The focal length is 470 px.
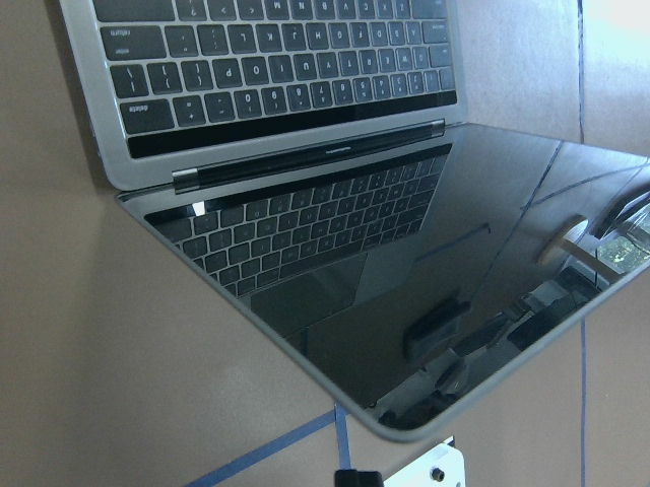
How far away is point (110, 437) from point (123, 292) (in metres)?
0.082

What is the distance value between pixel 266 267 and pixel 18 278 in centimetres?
13.9

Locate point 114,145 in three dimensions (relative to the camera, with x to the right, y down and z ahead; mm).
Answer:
(-110, -52, 245)

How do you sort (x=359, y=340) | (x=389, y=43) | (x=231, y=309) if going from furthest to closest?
(x=389, y=43), (x=231, y=309), (x=359, y=340)

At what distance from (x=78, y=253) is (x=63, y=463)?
0.370 ft

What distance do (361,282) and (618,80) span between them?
0.620 metres

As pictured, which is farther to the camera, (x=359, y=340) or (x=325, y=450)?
(x=325, y=450)

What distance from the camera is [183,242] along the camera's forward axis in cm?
19.8

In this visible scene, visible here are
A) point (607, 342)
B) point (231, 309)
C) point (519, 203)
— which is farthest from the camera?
point (607, 342)

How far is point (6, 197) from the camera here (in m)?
0.226

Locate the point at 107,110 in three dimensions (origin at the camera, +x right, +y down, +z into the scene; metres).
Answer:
(-0.112, -0.070, 0.242)

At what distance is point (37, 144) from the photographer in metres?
0.231

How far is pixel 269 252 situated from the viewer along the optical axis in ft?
0.634

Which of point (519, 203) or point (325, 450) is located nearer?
point (519, 203)

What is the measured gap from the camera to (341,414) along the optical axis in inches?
14.45

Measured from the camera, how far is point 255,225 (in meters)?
0.218

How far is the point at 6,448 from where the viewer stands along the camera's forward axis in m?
0.234

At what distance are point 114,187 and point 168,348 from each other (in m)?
0.098

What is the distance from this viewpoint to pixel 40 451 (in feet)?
0.797

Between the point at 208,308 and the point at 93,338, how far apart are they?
0.066 metres

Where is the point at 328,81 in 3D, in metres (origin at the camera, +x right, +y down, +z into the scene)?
(0.002, -0.113, 0.324)

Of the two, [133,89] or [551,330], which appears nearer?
[551,330]

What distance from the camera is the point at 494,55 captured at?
0.447 metres
